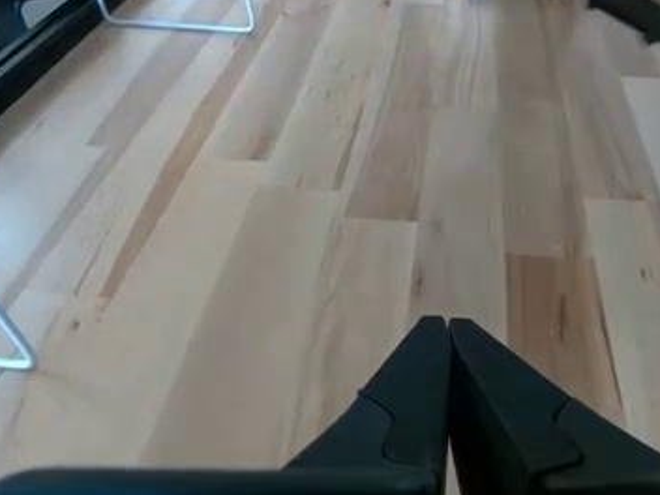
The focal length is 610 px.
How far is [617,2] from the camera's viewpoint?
0.290 metres

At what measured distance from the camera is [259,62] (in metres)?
0.458

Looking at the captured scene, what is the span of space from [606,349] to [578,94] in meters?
0.220

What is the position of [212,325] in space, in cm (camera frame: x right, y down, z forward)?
(-5.1, 3.5, 27.8)

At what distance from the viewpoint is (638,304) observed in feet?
0.879

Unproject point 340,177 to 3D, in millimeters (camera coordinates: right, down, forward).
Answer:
(7, -40, 352)

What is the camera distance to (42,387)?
0.261 meters

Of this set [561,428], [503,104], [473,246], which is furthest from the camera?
[503,104]

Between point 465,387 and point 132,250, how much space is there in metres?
0.264

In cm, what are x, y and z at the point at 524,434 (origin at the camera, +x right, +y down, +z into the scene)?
(2.1, 2.0, 6.4)

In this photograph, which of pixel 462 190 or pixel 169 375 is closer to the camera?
pixel 169 375

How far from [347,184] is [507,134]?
4.37 inches

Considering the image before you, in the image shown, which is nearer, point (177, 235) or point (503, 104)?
point (177, 235)

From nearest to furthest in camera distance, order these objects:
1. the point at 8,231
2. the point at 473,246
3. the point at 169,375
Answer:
1. the point at 169,375
2. the point at 473,246
3. the point at 8,231

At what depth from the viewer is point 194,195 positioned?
0.348 m

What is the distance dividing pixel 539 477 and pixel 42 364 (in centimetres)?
25.5

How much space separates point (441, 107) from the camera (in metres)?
0.401

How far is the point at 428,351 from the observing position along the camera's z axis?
89 millimetres

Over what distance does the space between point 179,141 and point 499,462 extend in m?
0.349

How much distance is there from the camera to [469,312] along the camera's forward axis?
0.897 feet

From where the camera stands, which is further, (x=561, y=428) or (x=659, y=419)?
(x=659, y=419)

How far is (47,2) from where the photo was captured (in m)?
0.506

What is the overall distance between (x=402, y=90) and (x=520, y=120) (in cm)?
8.5
